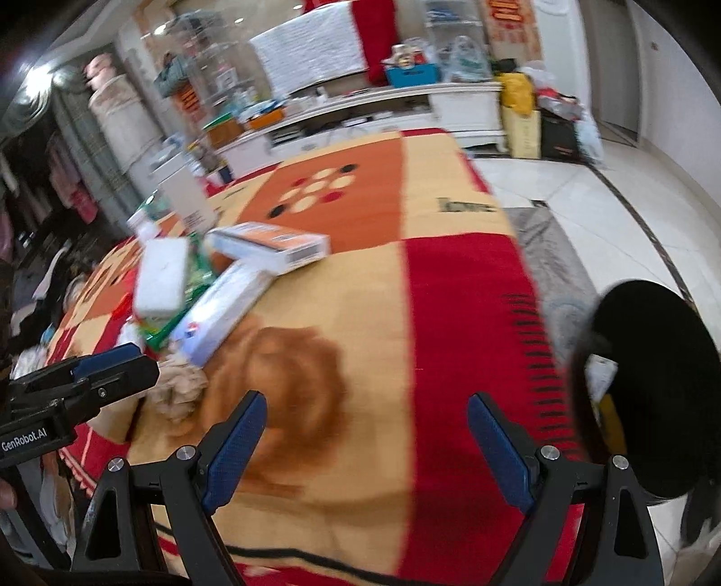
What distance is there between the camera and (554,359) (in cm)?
14.6

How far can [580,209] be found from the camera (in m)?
0.911

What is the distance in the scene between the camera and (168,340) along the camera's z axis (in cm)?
23.3

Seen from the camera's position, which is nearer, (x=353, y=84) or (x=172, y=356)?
(x=172, y=356)

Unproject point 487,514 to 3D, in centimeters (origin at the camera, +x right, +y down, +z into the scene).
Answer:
(6.2, 9.7, 10.4)

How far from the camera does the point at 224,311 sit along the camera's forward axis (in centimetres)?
22.6

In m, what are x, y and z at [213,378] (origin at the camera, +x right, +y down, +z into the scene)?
(-0.124, 0.049, 0.205)

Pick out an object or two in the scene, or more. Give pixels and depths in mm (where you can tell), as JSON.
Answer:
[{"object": "round red-blue logo", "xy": [192, 328], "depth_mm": 222}, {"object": "crumpled beige paper", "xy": [180, 388], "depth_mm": 178}, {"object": "orange-and-white box", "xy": [271, 246], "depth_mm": 223}, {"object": "black bin", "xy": [654, 383]}, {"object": "white tissue pack", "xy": [162, 280], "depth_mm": 237}]

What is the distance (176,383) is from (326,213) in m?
0.239

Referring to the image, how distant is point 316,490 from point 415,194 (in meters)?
0.288

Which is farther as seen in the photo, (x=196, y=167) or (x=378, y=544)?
(x=196, y=167)

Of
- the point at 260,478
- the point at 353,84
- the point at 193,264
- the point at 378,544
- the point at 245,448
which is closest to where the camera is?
the point at 245,448

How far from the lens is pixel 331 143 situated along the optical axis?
149.6 centimetres

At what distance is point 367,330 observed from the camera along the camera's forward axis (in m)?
0.194

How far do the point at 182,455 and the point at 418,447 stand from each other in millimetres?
114

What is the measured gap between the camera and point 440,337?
0.175 meters

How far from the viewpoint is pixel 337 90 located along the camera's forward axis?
1.432 m

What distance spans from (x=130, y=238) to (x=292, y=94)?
1.550 m
